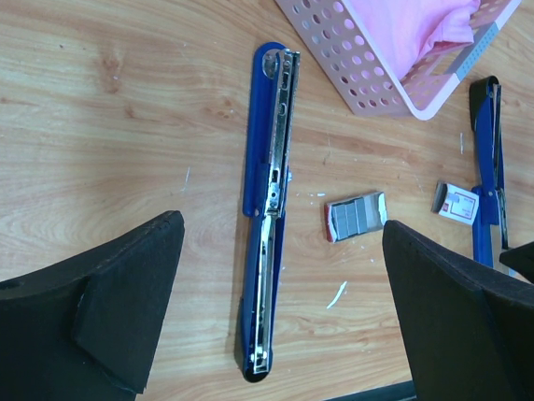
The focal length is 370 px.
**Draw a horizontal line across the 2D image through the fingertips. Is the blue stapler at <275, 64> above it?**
Yes.

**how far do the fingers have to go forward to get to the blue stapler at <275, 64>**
Around 18.7cm forward.

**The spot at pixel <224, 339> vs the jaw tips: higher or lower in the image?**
The spot at pixel <224, 339> is lower in the image.

